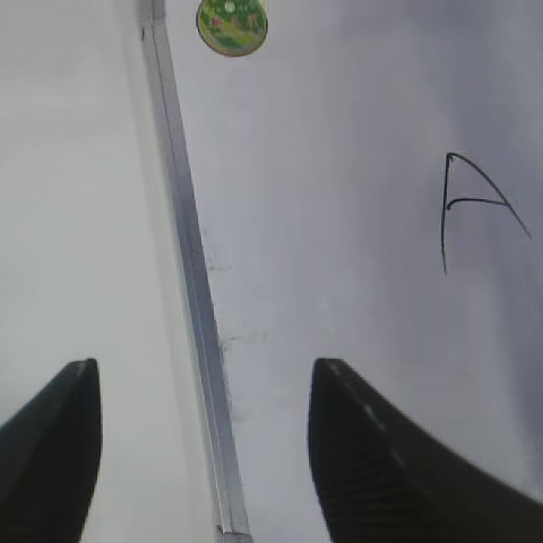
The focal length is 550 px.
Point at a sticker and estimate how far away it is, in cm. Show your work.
Pixel: (232, 25)
Endpoints: (198, 28), (267, 28)
Size in the image = 267 - 198 = 69 px
True size ≈ 5.6 cm
Depth = focal length · true size / size in the image = 550 · 5.6 / 69 = 44.6 cm
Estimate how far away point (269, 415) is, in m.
0.39
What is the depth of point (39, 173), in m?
0.40
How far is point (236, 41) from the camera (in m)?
0.44
